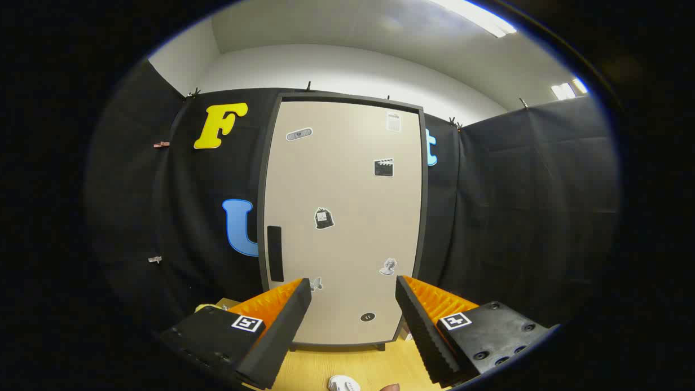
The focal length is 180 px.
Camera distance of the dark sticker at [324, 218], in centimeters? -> I'd estimate 36.1 centimeters.
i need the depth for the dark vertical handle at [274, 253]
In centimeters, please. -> The camera is 35.0 centimeters from the dark vertical handle at [274, 253].
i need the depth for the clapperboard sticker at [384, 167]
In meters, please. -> Close to 0.378 meters.
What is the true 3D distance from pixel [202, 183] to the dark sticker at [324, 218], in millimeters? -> They're about 755 millimeters apart.
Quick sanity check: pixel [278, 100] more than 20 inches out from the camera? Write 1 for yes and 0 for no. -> 0
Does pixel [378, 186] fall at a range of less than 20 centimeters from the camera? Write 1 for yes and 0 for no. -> 0
